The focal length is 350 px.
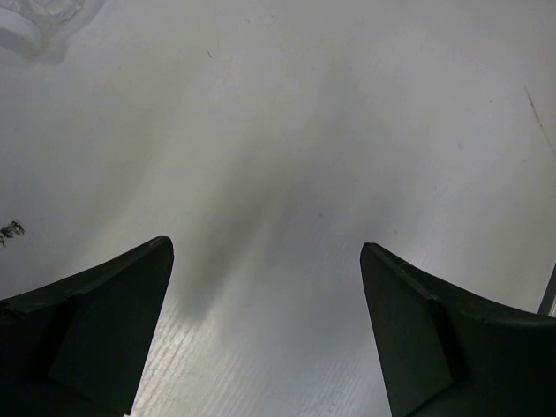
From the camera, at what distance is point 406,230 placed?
278 millimetres

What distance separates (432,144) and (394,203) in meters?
0.065

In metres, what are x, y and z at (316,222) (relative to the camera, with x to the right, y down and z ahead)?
(0.030, 0.011, 0.270)

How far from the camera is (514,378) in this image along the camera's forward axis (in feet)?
0.186

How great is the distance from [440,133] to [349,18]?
0.428 feet

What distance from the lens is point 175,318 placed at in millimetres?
244

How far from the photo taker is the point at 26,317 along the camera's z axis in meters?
0.064

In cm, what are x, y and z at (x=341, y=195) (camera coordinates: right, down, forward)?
(5.0, -1.0, 27.6)

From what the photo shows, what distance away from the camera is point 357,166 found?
28.3 cm

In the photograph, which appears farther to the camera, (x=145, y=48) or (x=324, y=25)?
(x=324, y=25)

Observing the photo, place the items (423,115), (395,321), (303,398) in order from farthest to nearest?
(423,115), (303,398), (395,321)

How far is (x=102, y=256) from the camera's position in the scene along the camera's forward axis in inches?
9.66

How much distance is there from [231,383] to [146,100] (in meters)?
0.221

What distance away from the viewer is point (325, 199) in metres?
0.274

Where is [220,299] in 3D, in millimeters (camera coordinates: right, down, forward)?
(-42, 66, 250)

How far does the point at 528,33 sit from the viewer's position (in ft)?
1.087

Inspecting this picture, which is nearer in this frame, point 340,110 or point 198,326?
point 198,326

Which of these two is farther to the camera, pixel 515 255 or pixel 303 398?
pixel 515 255

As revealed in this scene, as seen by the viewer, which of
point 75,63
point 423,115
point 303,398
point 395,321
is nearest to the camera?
point 395,321

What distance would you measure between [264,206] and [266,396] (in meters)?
0.136

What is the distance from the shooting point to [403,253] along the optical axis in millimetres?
274

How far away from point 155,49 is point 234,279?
195mm

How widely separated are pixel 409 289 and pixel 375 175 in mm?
199
